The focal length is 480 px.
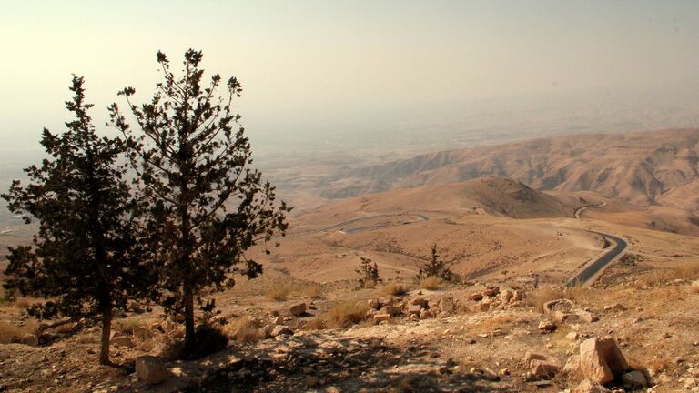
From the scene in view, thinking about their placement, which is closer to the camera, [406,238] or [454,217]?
[406,238]

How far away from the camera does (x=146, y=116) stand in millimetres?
9836

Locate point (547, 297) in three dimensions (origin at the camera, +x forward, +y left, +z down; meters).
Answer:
(12.03, -4.93, 2.53)

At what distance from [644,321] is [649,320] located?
98mm

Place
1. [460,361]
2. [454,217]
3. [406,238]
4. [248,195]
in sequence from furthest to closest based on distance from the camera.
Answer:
[454,217] > [406,238] > [248,195] > [460,361]

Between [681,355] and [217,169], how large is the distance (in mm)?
9043

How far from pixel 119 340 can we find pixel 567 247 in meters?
41.6

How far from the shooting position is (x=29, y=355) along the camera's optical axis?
10.9 meters

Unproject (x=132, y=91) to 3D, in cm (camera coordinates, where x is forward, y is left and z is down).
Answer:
(993, 446, -216)

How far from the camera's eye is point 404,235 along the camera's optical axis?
206ft

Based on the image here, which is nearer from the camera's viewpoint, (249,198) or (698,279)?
(249,198)

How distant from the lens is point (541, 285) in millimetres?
22547

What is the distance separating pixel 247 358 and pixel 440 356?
4.00 m

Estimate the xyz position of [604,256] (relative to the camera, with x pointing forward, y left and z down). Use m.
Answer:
(39.31, -20.76, 4.85)

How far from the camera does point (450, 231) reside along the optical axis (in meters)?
60.6

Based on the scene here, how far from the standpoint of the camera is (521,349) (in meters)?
8.76

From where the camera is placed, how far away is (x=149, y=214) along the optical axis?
33.2 feet

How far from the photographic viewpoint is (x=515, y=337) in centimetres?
948

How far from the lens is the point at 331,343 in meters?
10.8

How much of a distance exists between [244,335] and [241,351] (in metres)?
1.01

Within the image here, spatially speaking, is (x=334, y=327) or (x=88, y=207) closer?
(x=88, y=207)

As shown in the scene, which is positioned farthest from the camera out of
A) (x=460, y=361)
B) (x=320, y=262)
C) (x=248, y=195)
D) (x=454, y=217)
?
(x=454, y=217)

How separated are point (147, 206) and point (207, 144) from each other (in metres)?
1.79
